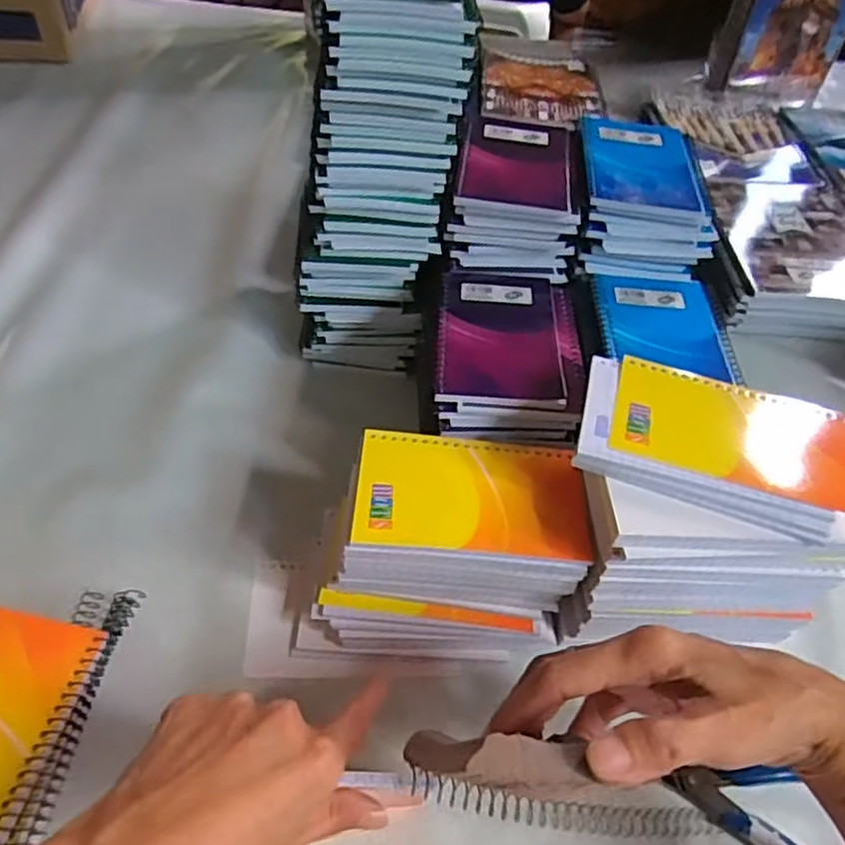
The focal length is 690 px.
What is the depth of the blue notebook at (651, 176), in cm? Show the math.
Edges: (580, 120), (703, 222)
Actual size ≈ 12.2 cm
Apparent size = sqrt((703 - 580)^2 + (222 - 120)^2) = 160 px
Depth = focal length * actual size / apparent size = 690 * 12.2 / 160 = 52.6 cm
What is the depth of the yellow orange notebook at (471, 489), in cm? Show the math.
Edges: (356, 486), (586, 506)
Actual size ≈ 13.2 cm
Apparent size = sqrt((586 - 356)^2 + (506 - 486)^2) = 231 px
Depth = focal length * actual size / apparent size = 690 * 13.2 / 231 = 39.4 cm
